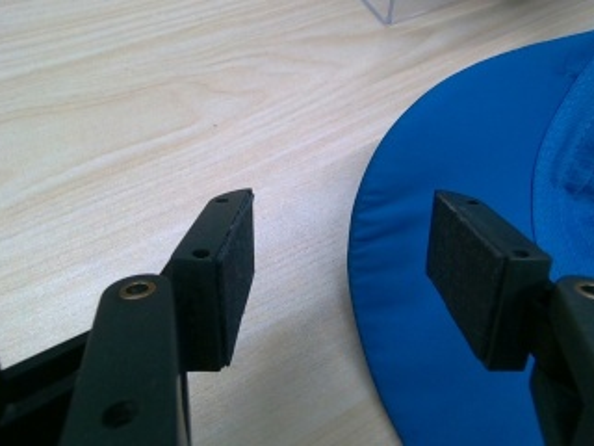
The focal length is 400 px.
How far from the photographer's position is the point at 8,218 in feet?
0.494

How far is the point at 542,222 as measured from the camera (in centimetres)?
13.8

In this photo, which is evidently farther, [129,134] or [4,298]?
[129,134]

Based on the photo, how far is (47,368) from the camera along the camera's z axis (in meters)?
0.067

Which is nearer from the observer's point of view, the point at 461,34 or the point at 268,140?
the point at 268,140

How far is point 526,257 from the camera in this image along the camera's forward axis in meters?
0.072

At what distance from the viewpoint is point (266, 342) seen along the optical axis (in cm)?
13.0

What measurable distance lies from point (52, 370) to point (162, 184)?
0.323ft

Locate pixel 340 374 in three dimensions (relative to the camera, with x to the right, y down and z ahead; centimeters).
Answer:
(1.4, 4.7, 12.5)

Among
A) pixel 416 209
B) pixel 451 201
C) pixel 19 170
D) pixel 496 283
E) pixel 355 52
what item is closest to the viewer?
pixel 496 283

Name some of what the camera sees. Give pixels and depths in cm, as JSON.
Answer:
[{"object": "blue brim", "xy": [444, 168], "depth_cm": 14.1}]

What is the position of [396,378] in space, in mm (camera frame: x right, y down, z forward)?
(30, 47, 121)

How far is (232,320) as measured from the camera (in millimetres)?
84

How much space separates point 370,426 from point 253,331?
46 mm

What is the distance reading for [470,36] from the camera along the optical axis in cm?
20.1

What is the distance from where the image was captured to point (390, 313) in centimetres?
11.8

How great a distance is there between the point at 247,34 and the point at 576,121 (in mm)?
150

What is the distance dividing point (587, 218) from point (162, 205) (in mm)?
156
